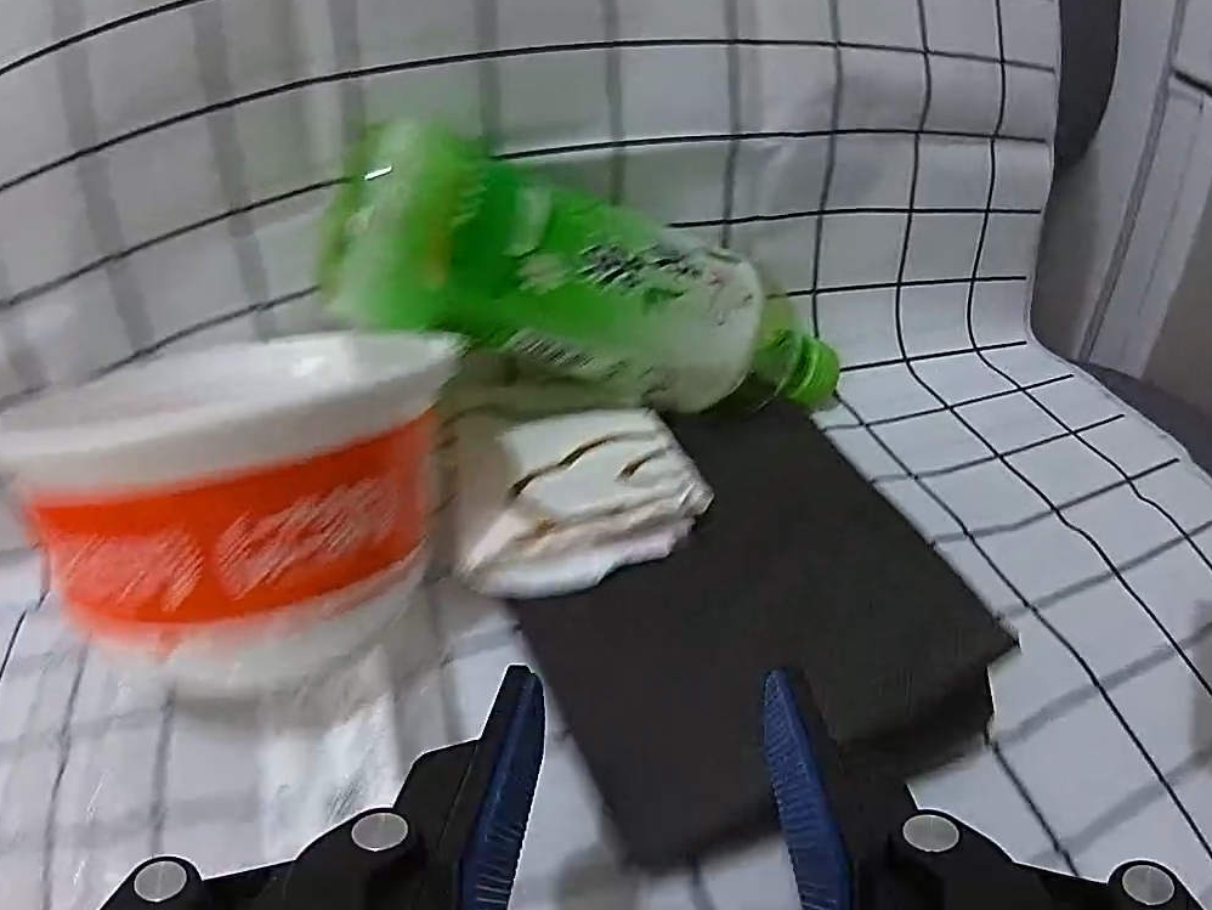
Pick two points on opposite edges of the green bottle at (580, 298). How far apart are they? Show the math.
Physical size ≈ 5.9 cm
Edges: (559, 374), (607, 203)
Size in pixels = √((607 - 559)² + (374 - 203)²) = 178 px
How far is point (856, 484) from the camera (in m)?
0.23
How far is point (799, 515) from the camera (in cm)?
21.2
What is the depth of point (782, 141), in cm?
27.2
